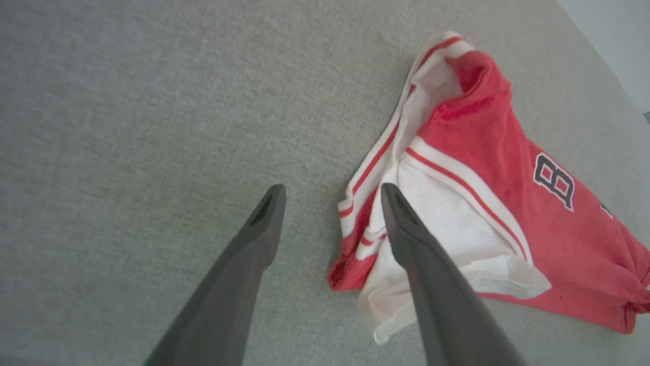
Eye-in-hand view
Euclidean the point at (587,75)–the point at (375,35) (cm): 31.6
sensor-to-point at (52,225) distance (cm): 10.2
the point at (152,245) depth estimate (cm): 11.5
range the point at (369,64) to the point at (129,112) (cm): 13.4
